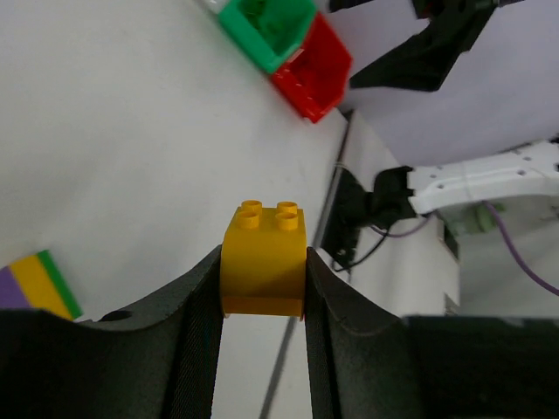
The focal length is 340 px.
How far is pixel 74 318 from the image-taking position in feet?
0.923

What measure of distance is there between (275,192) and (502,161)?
0.329 m

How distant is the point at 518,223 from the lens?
104.0cm

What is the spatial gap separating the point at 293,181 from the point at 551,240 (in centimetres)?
95.7

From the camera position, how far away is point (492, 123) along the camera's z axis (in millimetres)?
730

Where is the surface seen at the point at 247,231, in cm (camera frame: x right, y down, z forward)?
(-1.2, 0.8, 13.4)

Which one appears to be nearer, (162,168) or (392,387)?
(392,387)

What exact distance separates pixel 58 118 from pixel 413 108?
67.8 cm

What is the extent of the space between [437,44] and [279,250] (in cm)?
22.3

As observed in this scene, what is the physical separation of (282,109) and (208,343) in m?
0.554

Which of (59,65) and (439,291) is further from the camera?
(439,291)

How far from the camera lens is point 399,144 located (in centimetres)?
83.8

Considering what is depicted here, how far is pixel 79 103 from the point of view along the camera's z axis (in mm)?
360

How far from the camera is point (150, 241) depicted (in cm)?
37.8

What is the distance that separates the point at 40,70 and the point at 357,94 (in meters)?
0.608

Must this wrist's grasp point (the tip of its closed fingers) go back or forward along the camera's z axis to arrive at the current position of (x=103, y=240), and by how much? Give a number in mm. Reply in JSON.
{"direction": "forward", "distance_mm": 194}

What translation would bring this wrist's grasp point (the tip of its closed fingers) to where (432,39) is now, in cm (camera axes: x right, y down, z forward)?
(12.2, -14.7, 10.6)

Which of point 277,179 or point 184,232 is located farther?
point 277,179

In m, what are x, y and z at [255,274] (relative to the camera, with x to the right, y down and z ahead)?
(-0.008, 0.023, 0.124)

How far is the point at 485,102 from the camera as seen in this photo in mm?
701

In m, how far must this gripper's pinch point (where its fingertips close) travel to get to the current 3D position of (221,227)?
0.309

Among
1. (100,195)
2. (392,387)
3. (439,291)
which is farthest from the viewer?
(439,291)

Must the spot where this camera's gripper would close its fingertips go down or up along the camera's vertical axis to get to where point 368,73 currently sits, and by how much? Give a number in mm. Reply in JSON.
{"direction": "up", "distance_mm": 138}

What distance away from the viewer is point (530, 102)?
0.675 meters

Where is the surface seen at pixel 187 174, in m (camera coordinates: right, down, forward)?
(-0.116, -0.048, 0.435)

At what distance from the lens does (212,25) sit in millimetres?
536

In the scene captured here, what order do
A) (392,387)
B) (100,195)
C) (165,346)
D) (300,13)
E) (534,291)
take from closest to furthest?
(392,387), (165,346), (100,195), (300,13), (534,291)
